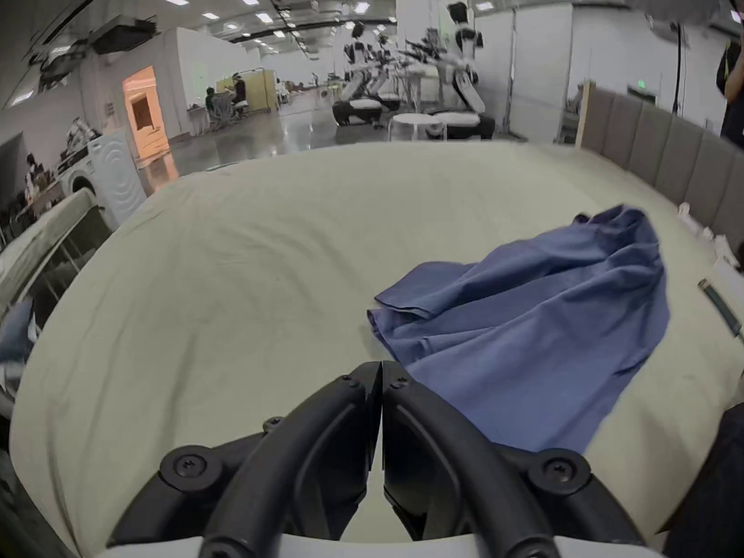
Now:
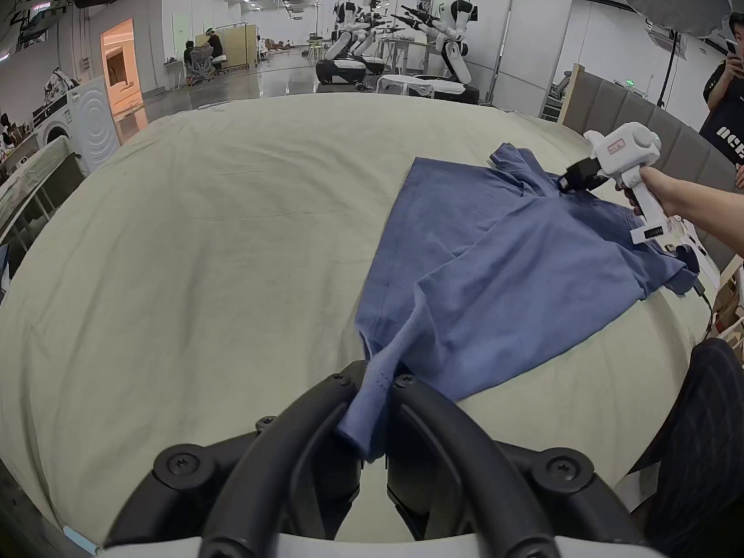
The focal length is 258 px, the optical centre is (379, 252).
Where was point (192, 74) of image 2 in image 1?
[215, 120]
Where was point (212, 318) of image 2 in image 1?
[196, 427]
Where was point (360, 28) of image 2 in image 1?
[372, 67]
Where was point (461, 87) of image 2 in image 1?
[475, 117]
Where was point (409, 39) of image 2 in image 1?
[420, 73]
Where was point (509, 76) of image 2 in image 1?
[523, 98]
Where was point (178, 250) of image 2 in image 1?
[171, 352]
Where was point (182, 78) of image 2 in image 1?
[206, 124]
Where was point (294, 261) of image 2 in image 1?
[266, 378]
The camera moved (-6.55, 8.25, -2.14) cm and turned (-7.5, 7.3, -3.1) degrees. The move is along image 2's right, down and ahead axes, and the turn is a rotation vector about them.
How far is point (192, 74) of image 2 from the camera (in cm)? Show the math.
Match in image 1: (215, 120)
Lens distortion: too large to triangulate
Depth ≈ 395.2 cm
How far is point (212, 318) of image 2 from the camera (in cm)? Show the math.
Match in image 1: (196, 427)
Lens distortion: too large to triangulate
Depth ≈ 19.0 cm
